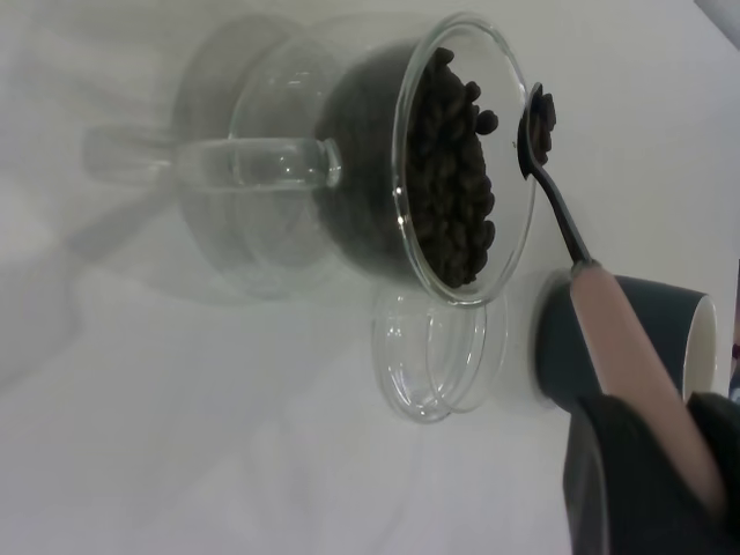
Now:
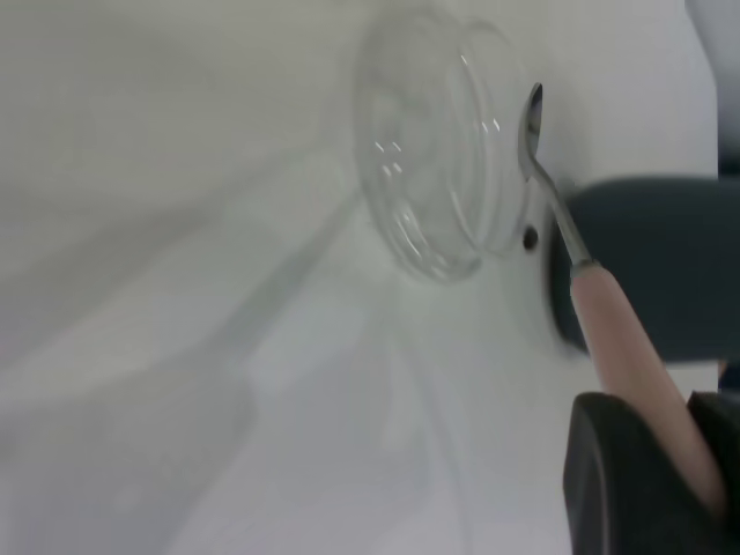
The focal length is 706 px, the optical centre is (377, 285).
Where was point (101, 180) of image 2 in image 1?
[212, 483]
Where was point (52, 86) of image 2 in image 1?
[185, 449]
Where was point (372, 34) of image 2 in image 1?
[369, 288]
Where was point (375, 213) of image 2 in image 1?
[375, 404]
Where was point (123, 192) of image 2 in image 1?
[223, 483]
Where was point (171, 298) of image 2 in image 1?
[251, 525]
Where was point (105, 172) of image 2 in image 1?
[214, 478]
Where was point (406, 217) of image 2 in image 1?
[398, 394]
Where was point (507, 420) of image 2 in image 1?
[484, 489]
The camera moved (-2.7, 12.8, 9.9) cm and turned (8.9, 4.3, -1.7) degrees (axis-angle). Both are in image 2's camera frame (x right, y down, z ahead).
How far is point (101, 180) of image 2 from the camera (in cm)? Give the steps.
Same point in image 1: (212, 483)
Lens distortion: small
With the camera's turn undone = (212, 483) rotated by (-8.9, -4.3, 1.7) degrees = (135, 607)
Shift in y = 607 - 180 = 427 px
Pixels from centre = 607 - 285 = 322 px
Depth = (focal length * move down - pixels from centre * move ahead) / shift = (706 * 12.8 - 322 * 9.9) / 427 = (9036.8 - 3187.8) / 427 = 5849 / 427 = 13.7 cm
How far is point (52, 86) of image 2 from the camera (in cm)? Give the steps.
Same point in image 1: (185, 449)
Lens distortion: small
With the camera's turn undone = (185, 449) rotated by (-8.9, -4.3, 1.7) degrees = (108, 569)
Shift in y = 569 - 86 = 483 px
Pixels from centre = 569 - 285 = 284 px
Depth = (focal length * move down - pixels from centre * move ahead) / shift = (706 * 12.8 - 284 * 9.9) / 483 = (9036.8 - 2811.6) / 483 = 6225.2 / 483 = 12.9 cm
